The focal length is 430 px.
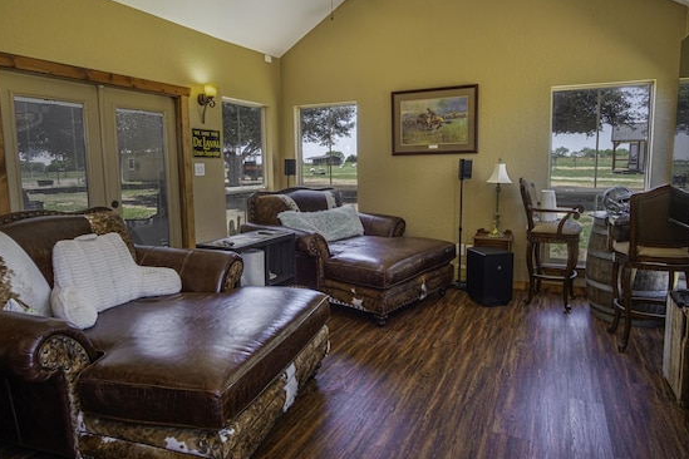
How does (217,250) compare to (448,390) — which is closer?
(448,390)

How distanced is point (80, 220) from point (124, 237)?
0.25 meters

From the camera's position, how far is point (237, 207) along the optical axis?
16.1 feet

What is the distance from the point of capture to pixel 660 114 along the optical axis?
359 cm

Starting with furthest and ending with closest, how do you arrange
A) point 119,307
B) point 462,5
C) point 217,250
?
point 462,5, point 217,250, point 119,307

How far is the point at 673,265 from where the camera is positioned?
2648 millimetres

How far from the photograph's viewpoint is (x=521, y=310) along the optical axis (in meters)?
3.65

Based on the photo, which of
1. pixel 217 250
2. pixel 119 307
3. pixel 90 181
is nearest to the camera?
pixel 119 307

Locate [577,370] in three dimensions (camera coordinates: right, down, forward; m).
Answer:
(1.39, 0.84, 2.58)

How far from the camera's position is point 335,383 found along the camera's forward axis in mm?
2500

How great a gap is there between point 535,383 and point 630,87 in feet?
9.39

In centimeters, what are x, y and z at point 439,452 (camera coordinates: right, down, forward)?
(41, 96, 190)

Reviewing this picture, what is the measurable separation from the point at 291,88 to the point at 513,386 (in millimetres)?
4126

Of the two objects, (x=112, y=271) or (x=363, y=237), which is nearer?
(x=112, y=271)

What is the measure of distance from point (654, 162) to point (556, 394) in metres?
2.51

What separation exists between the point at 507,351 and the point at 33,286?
107 inches

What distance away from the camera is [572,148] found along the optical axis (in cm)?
399

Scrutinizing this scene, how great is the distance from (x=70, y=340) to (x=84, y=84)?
2440 mm

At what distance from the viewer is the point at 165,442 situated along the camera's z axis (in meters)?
1.65

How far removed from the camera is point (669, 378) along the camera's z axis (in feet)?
7.70

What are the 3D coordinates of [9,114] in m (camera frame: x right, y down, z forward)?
(-2.22, -0.76, 2.91)

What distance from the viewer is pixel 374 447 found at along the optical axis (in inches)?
76.6

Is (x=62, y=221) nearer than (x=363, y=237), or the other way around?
(x=62, y=221)
